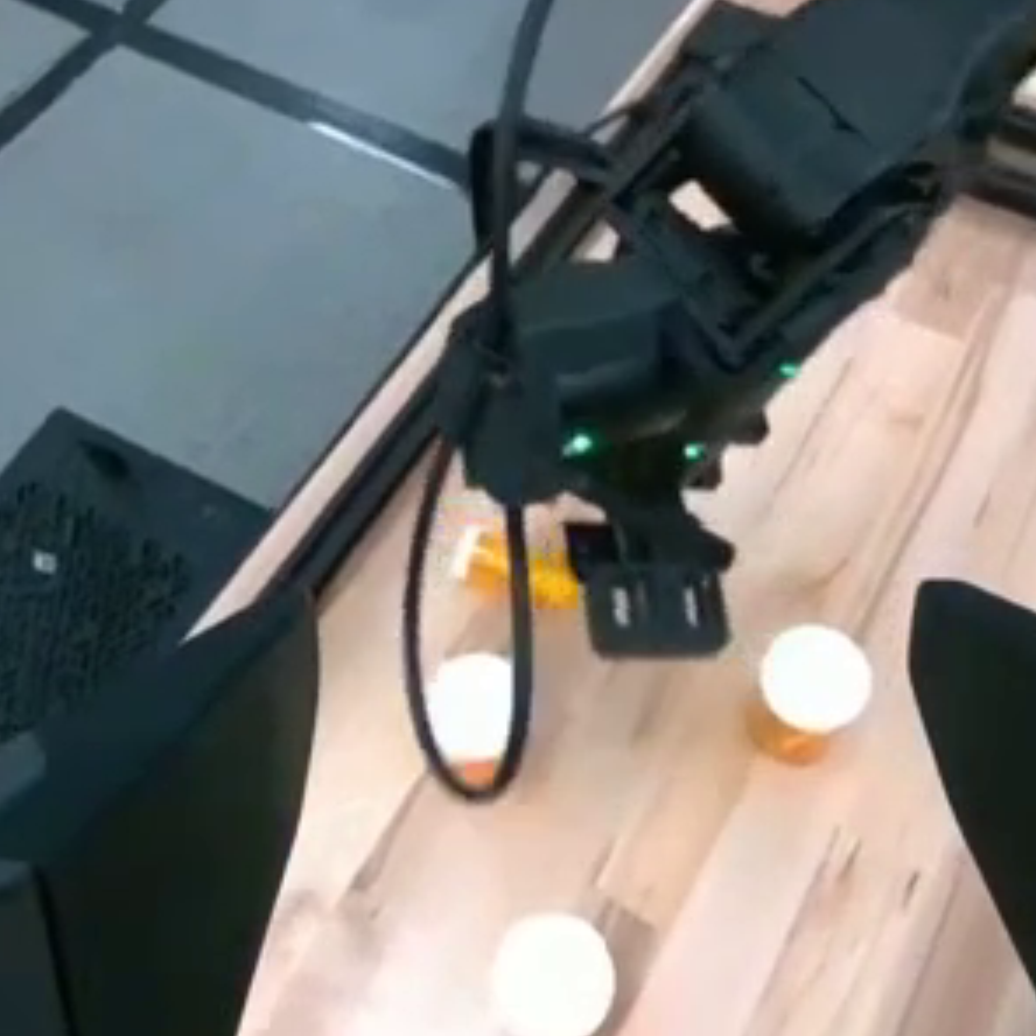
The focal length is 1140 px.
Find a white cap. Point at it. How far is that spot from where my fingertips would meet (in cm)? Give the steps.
Where the fingertips would meet: at (609, 635), depth ≈ 11.0 cm
White cap: at (551, 957), depth ≈ 42.1 cm
Forward = object depth − fingertip depth = 42.1 − 11.0 = 31.1 cm
Right of the fingertips ≈ 0.7 cm
Down from the fingertips ≈ 17.5 cm
Distance = √(forward² + right² + down²) = √(31.1² + 0.7² + 17.5²) = 35.7 cm
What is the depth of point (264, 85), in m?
2.03
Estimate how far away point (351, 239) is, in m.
1.82
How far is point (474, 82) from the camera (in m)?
2.02
